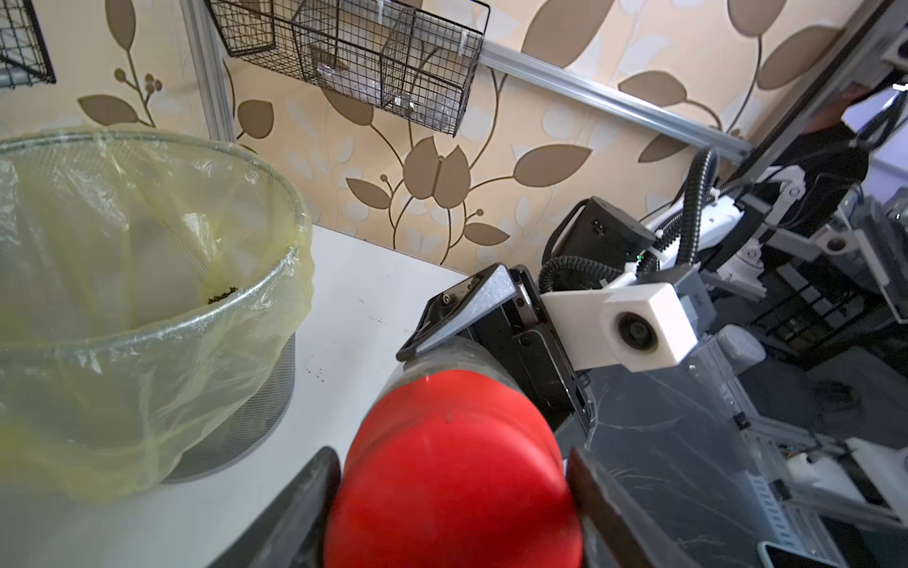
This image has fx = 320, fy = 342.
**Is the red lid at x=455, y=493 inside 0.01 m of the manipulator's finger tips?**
nope

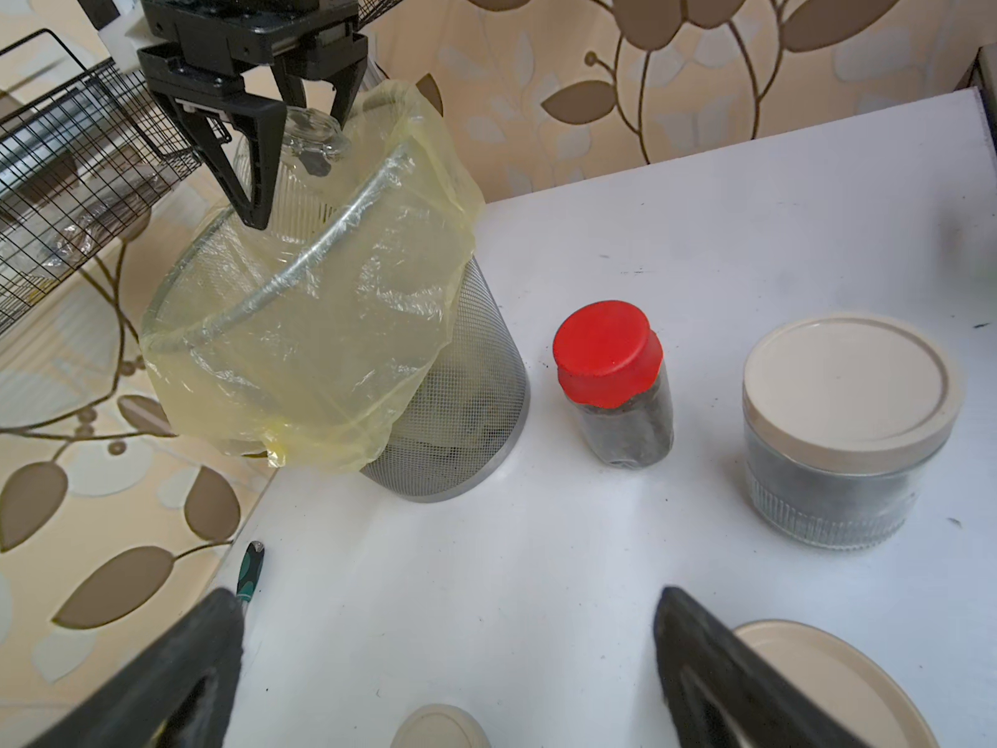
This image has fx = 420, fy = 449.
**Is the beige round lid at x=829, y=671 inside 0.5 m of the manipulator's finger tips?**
yep

